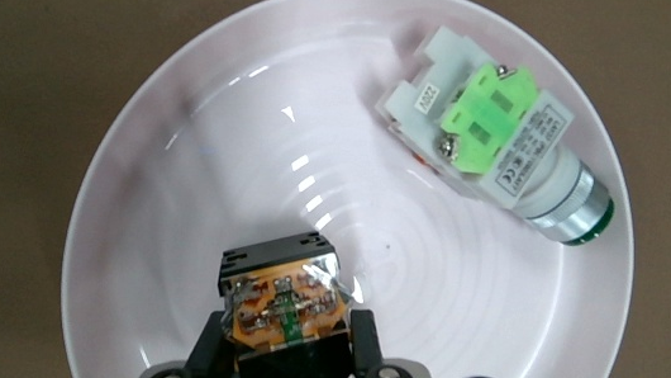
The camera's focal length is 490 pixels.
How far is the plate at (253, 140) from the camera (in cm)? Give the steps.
Real size ~ 17.0 cm
Opposite edges: (85, 177), (630, 219)
Size in pixels = sqrt((630 - 85)**2 + (219 - 177)**2) = 547 px
Depth = focal length * real size / size in pixels = 490 * 17.0 / 547 = 15.2 cm
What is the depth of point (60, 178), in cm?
14.4
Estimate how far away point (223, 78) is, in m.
0.142
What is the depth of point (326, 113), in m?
0.153
